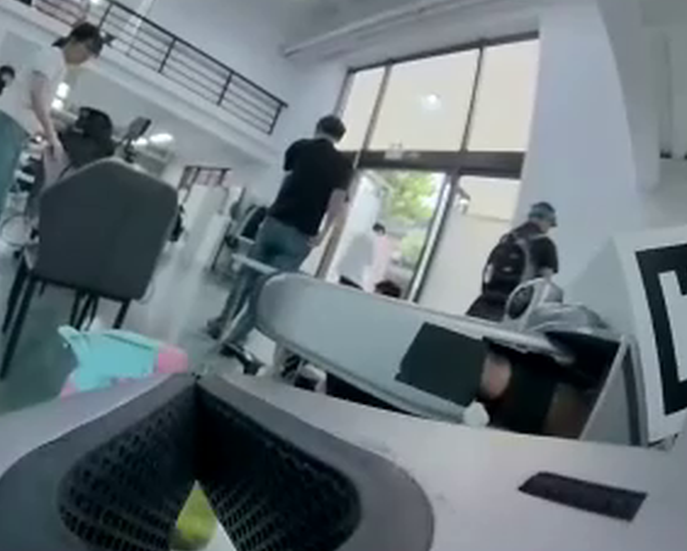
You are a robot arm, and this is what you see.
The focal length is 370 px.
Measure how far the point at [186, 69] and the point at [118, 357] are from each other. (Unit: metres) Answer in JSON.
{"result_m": 6.51}
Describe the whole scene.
A tilted view shows a bright indoor space with white walls, a railed upper level and tall glass doors or windows with greenery outside. Several people are standing around, including one in a black top and jeans and one wearing a backpack. A dark chair stands on the left, and black gripper fingers with a mesh-like surface are in the foreground.
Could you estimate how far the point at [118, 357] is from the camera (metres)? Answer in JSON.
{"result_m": 0.19}
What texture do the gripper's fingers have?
They have a black, mesh-like texture of small repeated gaps or bumps.
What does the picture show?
It shows people in a bright, high-ceilinged room with large windows, seen at a tilt from behind a black gripper.
